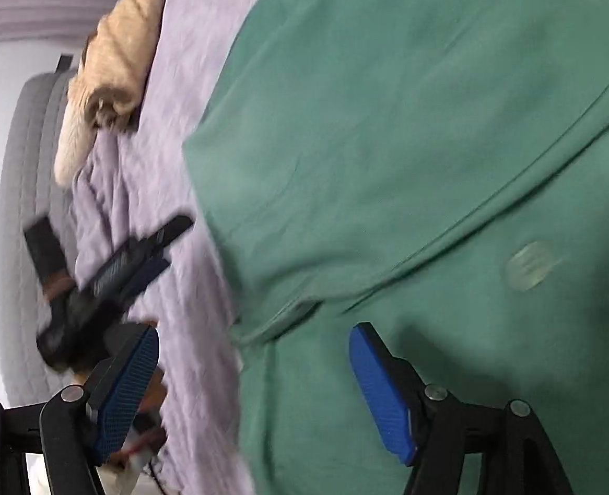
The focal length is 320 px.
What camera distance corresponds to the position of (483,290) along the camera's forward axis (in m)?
0.115

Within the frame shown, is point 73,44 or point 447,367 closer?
point 447,367

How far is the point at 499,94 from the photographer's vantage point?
0.303 feet

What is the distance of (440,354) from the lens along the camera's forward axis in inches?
5.02

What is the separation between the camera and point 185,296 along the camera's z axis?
369 mm

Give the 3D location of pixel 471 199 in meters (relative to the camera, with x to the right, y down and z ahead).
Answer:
(0.064, -0.017, 0.109)

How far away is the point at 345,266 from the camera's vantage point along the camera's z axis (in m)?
0.166

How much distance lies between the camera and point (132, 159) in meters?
0.637

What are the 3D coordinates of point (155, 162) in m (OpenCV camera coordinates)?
(-0.250, -0.147, 0.495)

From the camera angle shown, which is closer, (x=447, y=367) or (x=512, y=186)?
(x=512, y=186)

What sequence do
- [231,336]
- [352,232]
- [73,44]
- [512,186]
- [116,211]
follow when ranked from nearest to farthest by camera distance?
[512,186]
[352,232]
[231,336]
[116,211]
[73,44]

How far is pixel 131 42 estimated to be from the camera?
0.514 metres

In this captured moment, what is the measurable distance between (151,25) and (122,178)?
0.383m

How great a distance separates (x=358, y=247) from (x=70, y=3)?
2.073m

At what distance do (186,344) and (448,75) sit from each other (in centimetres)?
37.8

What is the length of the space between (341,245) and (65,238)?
1.242 metres

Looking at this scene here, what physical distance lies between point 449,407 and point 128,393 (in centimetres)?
9.1

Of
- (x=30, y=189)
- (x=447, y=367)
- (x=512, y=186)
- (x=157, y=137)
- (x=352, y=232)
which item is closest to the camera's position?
(x=512, y=186)

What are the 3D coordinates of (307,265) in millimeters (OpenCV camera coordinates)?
(2, 10, 185)

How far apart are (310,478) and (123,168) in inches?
30.13

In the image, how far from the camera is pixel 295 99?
0.582 feet

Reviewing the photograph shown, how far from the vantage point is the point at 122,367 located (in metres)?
0.079

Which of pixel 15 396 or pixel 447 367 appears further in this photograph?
pixel 15 396
